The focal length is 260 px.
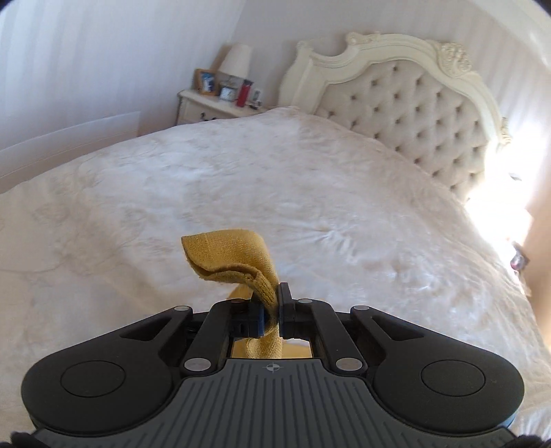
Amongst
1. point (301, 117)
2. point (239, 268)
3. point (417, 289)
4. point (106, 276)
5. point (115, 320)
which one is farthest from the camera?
point (301, 117)

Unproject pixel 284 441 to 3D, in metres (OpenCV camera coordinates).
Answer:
(0.002, 0.041, 0.037)

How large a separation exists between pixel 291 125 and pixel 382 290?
2.998ft

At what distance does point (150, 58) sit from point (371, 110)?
51.73 inches

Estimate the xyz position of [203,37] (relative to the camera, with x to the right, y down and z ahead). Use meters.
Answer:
(-0.440, -1.213, 1.237)

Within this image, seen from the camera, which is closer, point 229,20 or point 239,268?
point 239,268

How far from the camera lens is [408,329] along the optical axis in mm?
75

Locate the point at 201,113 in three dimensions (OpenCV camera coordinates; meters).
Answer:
(-0.440, -0.722, 1.437)

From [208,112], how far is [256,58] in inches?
21.41

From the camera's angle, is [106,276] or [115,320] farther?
[106,276]

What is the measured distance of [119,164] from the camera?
416 mm

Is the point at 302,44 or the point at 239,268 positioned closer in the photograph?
the point at 239,268

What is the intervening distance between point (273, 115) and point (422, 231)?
823 millimetres

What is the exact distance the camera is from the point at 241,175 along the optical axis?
2.066 ft

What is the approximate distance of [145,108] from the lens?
1.226 m

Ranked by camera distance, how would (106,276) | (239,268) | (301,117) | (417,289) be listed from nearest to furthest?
(239,268) → (106,276) → (417,289) → (301,117)

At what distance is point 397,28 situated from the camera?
3.497ft

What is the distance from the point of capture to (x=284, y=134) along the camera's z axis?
3.362 ft

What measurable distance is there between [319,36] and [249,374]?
1793mm

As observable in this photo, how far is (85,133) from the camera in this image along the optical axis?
930 millimetres

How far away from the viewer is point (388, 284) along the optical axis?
1.679ft

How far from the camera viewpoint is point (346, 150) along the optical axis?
1169 mm

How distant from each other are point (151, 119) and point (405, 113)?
154.6cm
